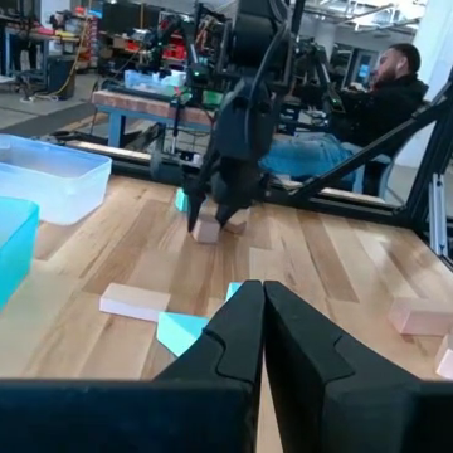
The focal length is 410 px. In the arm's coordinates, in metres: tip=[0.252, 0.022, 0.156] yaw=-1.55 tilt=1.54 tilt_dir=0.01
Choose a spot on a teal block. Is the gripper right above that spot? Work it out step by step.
Teal block: pixel (180, 327)
Spot straight below the gripper: below the image
Offset right in the image ≈ -0.027 m
Offset up in the image ≈ 0.185 m
Image right, in the arm's axes = (cos(yaw), sin(yaw)) = (cos(-1.55), sin(-1.55)) = (0.021, -1.000)
Image up, in the arm's axes = (-sin(yaw), cos(yaw)) = (1.000, 0.021)
Move = offset right * image right + offset up * image up = -0.027 * (0.021, -1.000) + 0.185 * (1.000, 0.021) = (0.184, 0.031) m
Goal = tip + move = (0.252, 0.022) + (0.184, 0.031) = (0.436, 0.053) m
Length of the move = sqrt(0.184^2 + 0.031^2) = 0.187 m
Lined up (within 0.02 m)? 0.187 >= 0.02, so no
